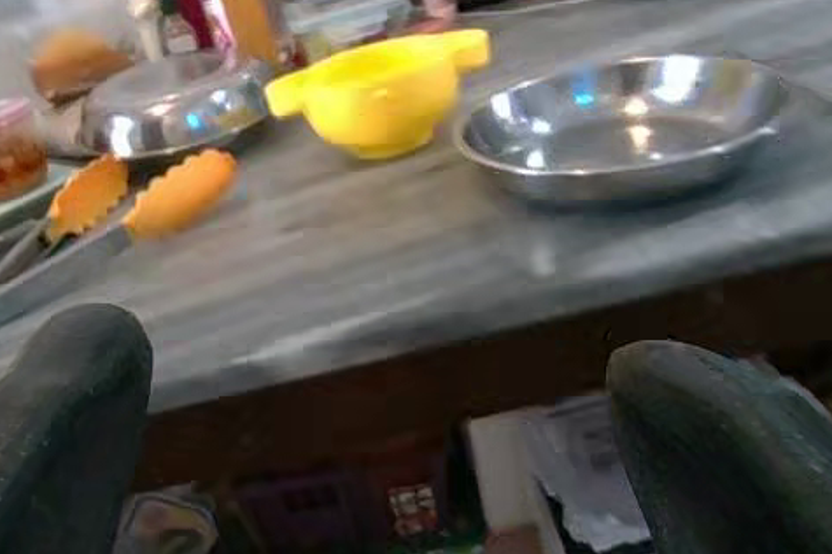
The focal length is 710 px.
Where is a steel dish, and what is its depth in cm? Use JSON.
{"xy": [636, 128], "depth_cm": 36.8}
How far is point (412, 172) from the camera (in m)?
0.405
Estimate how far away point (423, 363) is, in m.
0.292
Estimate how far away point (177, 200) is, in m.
0.412
